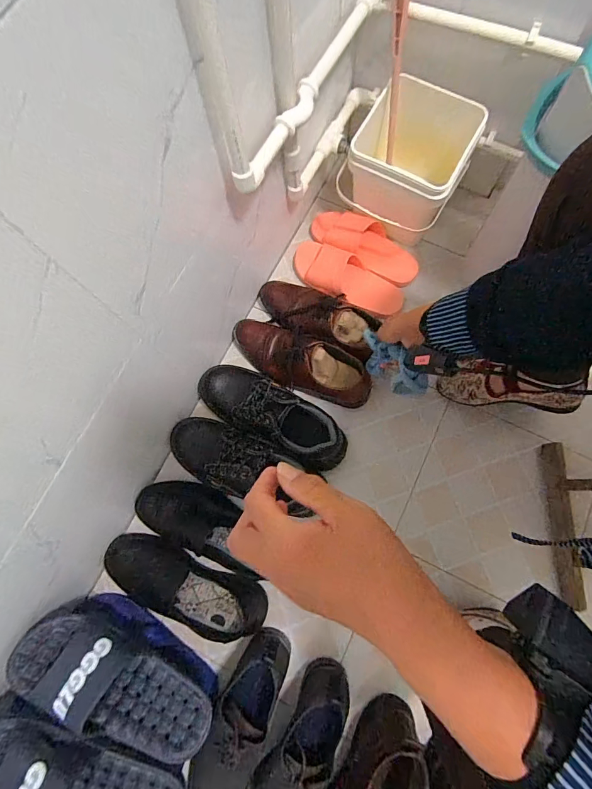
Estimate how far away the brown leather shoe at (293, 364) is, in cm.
74.0
